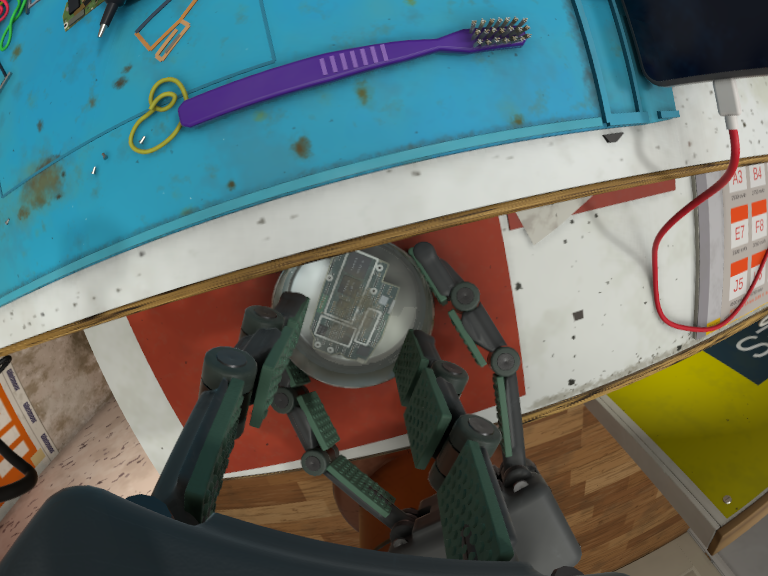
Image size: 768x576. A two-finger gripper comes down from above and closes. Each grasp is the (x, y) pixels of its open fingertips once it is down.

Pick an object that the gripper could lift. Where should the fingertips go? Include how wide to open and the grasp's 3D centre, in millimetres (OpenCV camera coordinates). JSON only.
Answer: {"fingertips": [[342, 26], [363, 104]], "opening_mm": 35, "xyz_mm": [-12, -89, 138]}

